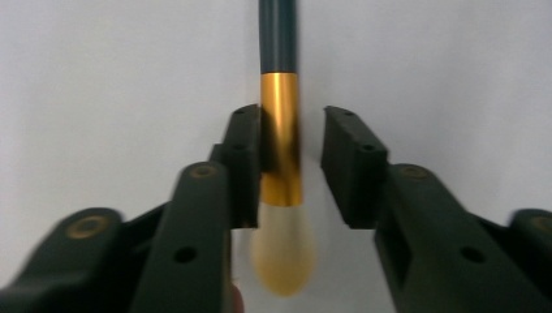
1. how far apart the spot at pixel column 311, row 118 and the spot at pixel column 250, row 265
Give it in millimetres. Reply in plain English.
The actual distance between the spot at pixel column 311, row 118 and the spot at pixel column 250, row 265 is close to 66 mm.
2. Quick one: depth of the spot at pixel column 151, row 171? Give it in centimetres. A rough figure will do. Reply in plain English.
The distance from the camera to the spot at pixel column 151, row 171 is 11 cm.
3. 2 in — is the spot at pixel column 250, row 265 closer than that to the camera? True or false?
False.
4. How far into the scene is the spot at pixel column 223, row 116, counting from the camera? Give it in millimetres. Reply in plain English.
From the viewpoint of this photo, the spot at pixel column 223, row 116 is 110 mm away.
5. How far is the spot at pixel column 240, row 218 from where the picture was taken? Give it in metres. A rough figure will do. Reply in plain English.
From the viewpoint of this photo, the spot at pixel column 240, row 218 is 0.08 m away.
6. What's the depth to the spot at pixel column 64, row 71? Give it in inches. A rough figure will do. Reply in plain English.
In this image, the depth of the spot at pixel column 64, row 71 is roughly 4 in.
